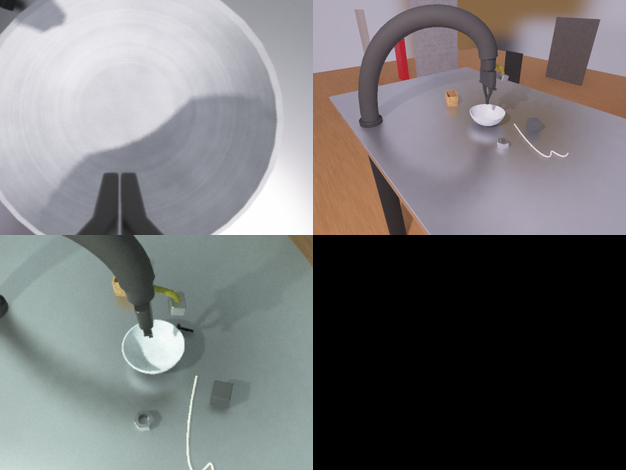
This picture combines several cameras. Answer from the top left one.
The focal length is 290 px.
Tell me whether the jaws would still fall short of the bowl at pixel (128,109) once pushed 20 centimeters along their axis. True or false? False.
